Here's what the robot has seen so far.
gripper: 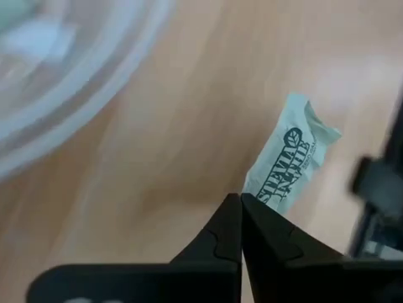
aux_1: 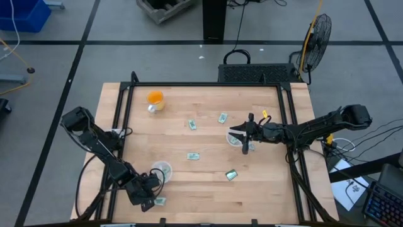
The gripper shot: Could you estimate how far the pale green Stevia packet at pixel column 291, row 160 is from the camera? The distance from the camera to the pale green Stevia packet at pixel column 291, row 160 comes out to 11.3 centimetres.
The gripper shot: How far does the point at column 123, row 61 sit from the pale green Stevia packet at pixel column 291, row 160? The Euclidean distance from the pale green Stevia packet at pixel column 291, row 160 to the point at column 123, row 61 measures 7.6 centimetres.
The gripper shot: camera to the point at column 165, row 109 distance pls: Seen from the camera, the point at column 165, row 109 lies at a depth of 10.4 centimetres.
